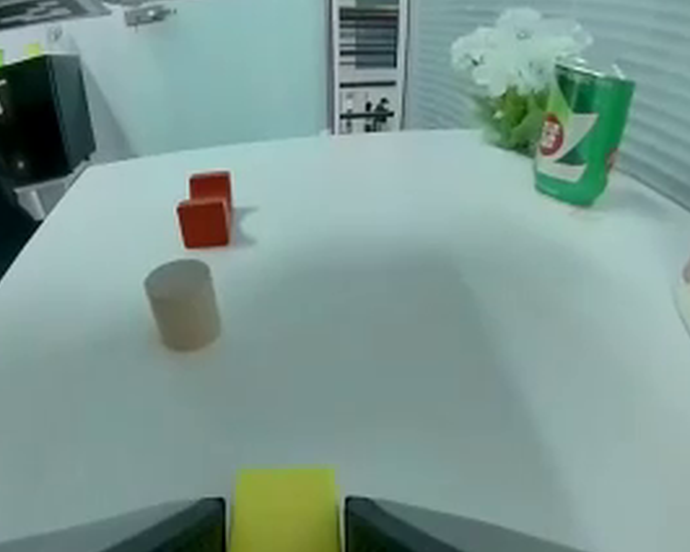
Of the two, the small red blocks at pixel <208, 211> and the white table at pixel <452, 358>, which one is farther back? small red blocks
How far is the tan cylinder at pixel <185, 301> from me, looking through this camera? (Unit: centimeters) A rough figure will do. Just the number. 16
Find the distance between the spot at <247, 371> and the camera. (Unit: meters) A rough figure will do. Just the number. 0.16
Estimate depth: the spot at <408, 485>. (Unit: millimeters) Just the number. 119
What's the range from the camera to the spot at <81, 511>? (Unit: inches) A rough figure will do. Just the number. 4
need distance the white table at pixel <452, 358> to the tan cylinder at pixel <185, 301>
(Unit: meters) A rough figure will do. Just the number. 0.12
